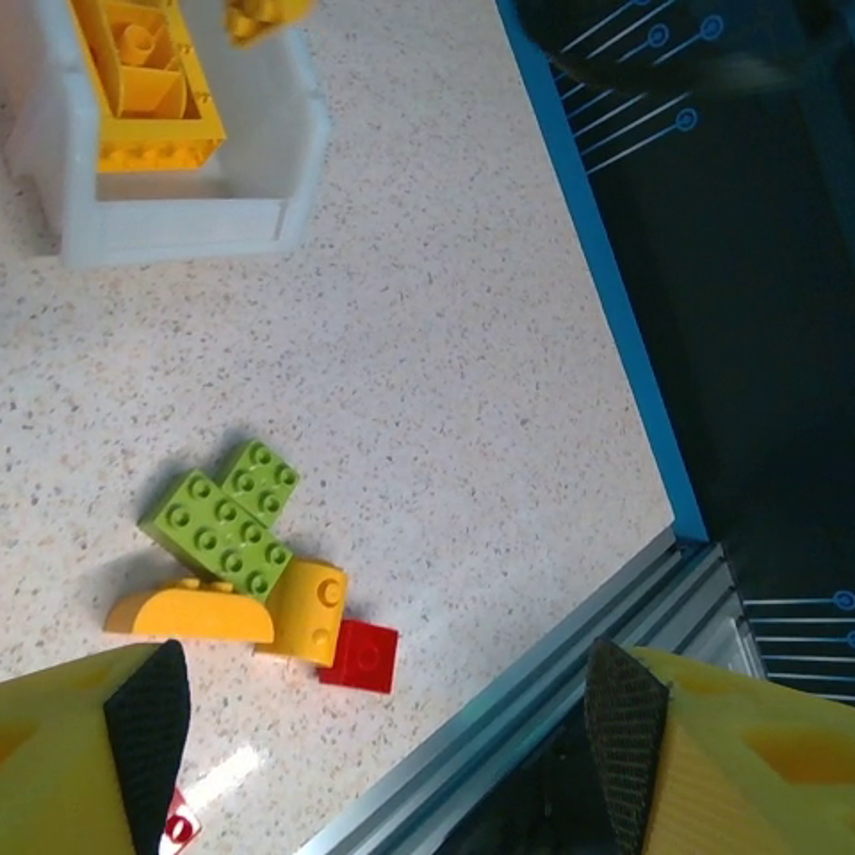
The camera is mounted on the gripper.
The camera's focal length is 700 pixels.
Q1. 0.6 m forward along the gripper axis — would that still leave it short of the white bin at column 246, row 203? (Y/N)
A1. N

Q2. What forward advance puts the fingertips level with the light green brick at column 198, row 524 in metres? Just the number.
A2. 0.181

Q3. In the wrist cam view, is the white bin up or down from where the gripper points, and by how much in metres?
A3. 0.019 up

Q4. The light green brick at column 198, row 524 sideways from the fingers: how far in metres?
A4. 0.084 left

Q5. What side-to-side motion aligns the claw with the white bin in metres?
A5. 0.068 left

